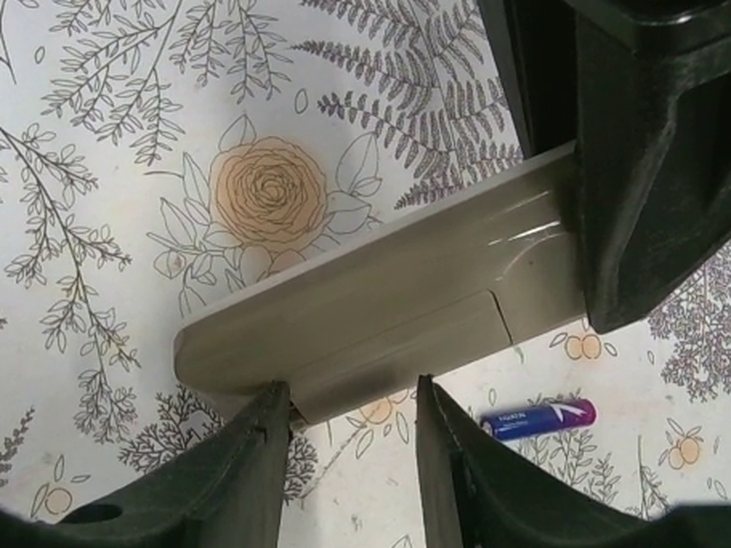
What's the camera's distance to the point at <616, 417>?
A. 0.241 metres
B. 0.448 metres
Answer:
A
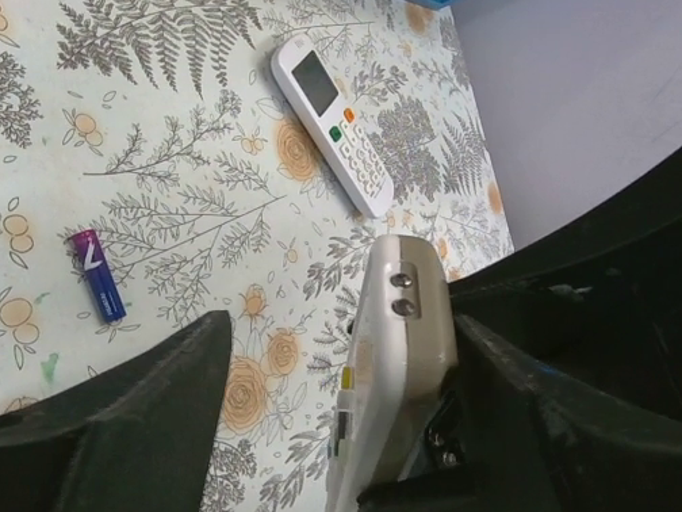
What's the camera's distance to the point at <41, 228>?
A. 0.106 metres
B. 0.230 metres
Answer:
B
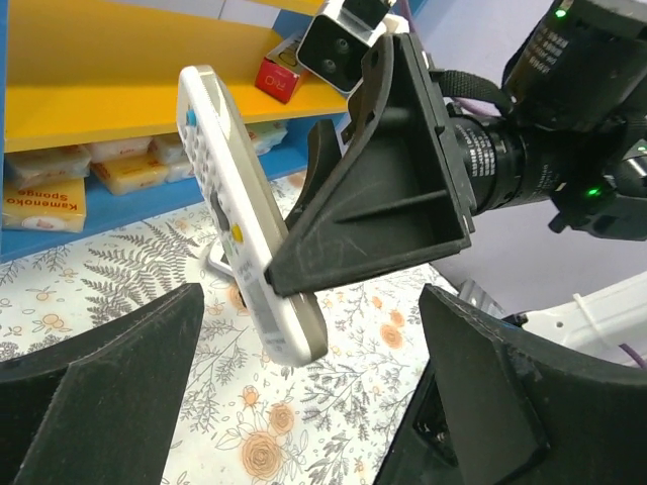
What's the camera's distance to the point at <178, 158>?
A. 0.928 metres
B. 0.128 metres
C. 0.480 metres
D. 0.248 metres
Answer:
C
